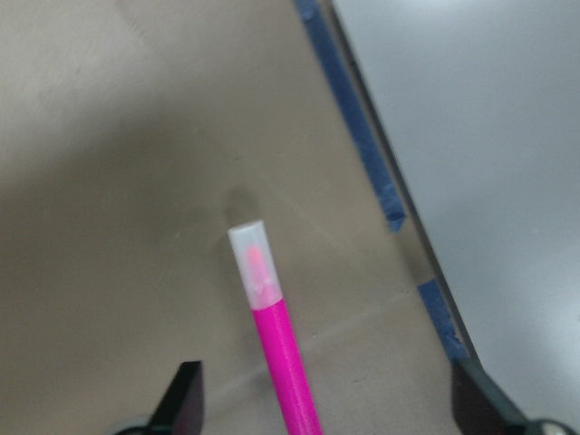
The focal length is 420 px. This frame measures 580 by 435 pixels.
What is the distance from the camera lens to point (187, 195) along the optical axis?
183mm

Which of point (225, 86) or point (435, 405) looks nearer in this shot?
point (225, 86)

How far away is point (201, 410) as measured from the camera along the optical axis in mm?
145

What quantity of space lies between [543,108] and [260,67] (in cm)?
13.1

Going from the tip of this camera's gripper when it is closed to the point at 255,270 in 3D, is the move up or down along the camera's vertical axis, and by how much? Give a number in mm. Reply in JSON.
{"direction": "up", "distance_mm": 35}

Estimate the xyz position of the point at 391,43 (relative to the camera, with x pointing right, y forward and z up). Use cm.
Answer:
(4.2, 18.0, 7.5)

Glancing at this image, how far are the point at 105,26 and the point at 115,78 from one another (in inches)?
0.81

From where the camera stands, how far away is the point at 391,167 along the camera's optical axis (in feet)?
0.63

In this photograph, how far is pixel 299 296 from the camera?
196 millimetres

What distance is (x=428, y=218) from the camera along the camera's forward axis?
0.633 feet

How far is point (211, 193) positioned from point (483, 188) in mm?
125

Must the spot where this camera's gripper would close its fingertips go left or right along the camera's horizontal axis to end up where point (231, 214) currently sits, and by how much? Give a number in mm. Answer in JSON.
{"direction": "left", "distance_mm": 39}

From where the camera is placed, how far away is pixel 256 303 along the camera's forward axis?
0.602 feet

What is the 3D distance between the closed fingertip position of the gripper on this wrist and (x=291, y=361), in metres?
0.03

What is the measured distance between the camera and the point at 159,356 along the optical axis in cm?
19.0

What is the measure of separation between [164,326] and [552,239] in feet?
0.62

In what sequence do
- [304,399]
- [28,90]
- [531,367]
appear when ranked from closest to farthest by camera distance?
[28,90] → [304,399] → [531,367]

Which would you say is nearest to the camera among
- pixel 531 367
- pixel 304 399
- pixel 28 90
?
pixel 28 90

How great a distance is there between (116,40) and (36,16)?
0.102ft

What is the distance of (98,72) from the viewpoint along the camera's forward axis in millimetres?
172

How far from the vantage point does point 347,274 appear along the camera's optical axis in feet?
0.65

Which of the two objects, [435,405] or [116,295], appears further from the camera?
[435,405]

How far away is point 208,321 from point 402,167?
11.2 cm

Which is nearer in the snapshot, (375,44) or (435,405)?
(375,44)

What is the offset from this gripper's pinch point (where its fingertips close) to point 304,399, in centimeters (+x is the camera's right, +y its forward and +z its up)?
(-0.7, 3.0, -2.4)

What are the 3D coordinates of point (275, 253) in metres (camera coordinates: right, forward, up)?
(-0.008, 0.191, -0.016)

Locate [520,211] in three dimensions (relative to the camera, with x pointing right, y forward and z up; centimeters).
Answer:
(10.8, 20.0, 0.4)
